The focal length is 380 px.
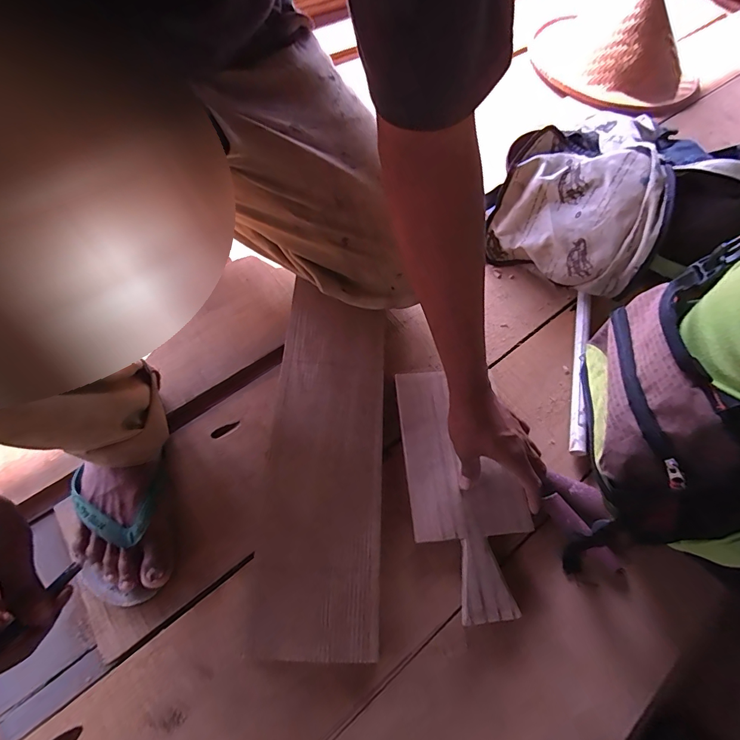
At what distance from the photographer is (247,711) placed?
374mm

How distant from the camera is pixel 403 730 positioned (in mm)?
377

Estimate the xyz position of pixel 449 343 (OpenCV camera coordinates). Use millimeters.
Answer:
(83, -28, 398)

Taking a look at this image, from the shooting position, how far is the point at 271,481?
1.510ft

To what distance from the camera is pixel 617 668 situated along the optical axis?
1.357 ft

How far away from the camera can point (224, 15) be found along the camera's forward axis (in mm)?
308

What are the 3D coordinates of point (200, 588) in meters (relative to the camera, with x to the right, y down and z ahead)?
(-0.187, 0.241, 0.422)

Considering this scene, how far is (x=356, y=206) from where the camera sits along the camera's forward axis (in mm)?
415

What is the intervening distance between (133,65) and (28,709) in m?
0.604

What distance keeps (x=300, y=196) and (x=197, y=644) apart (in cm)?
48.1

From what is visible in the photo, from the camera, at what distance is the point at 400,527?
47.1cm

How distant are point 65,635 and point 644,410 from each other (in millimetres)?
635

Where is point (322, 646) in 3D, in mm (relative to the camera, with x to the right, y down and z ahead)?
(-48, 279, 386)

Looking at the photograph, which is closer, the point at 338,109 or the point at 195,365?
the point at 338,109

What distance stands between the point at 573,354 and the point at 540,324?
0.069m

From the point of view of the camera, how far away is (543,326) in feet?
2.002

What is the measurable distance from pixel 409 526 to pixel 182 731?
296 millimetres

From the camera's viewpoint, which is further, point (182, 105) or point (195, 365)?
point (195, 365)

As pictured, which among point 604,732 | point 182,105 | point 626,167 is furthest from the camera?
point 626,167

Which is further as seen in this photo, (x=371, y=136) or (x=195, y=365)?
(x=195, y=365)

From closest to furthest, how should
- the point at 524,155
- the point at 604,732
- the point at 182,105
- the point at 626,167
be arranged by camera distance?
the point at 182,105 → the point at 604,732 → the point at 626,167 → the point at 524,155

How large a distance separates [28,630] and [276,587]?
200mm

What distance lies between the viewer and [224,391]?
52.9 cm
